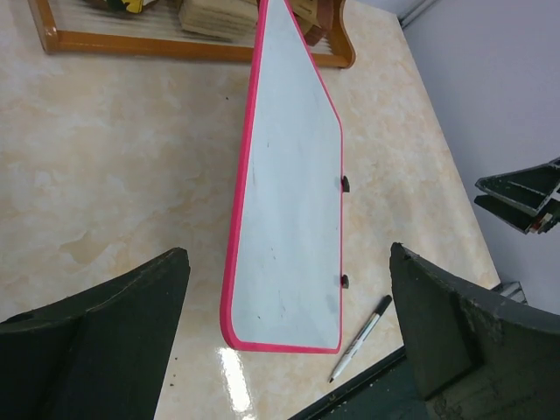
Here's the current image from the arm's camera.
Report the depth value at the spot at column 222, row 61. The spot at column 222, row 61 has a depth from the camera of 19.8 inches.
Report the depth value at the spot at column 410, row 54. The spot at column 410, row 54 has a depth from the camera of 33.6 inches.
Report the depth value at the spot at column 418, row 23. The spot at column 418, row 23 has a depth from the camera of 35.0 inches.
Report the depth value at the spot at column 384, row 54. The spot at column 384, row 54 has a depth from the camera of 30.5 inches.
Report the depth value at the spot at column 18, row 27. The spot at column 18, row 27 has a depth from the camera of 14.2 inches.
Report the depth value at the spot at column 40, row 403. The spot at column 40, row 403 has a depth from the camera of 2.6 inches.
